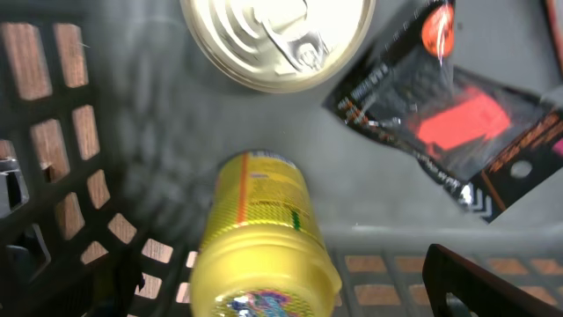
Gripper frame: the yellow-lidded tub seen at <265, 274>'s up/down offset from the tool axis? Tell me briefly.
You need 0.3 cm down.
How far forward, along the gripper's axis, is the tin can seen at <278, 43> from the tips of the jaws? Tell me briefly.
5.8 cm more.
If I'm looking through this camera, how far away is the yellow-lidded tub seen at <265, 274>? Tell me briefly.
Around 9.4 cm.
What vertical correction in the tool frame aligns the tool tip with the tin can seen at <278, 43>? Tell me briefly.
Target offset 6.3 cm up.
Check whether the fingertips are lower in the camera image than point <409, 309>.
No.
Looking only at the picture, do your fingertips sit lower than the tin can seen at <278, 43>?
Yes.
